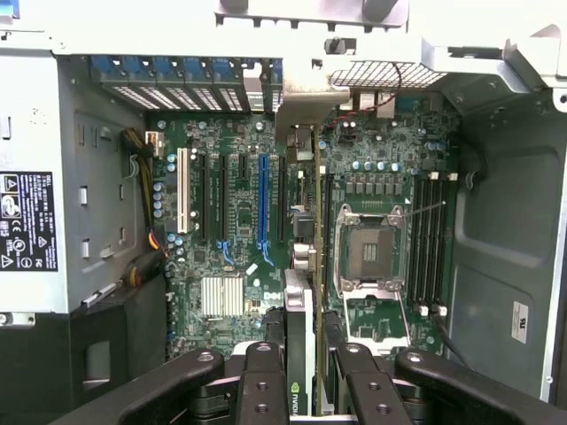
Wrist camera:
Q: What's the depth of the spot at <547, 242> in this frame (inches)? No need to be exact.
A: 10 inches
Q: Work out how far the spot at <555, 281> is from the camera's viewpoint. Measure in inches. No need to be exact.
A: 9 inches
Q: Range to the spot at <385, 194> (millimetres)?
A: 367 millimetres
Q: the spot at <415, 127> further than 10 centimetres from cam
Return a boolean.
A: True
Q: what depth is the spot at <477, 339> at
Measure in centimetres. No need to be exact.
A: 33 centimetres
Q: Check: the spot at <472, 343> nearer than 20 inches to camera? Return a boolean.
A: True
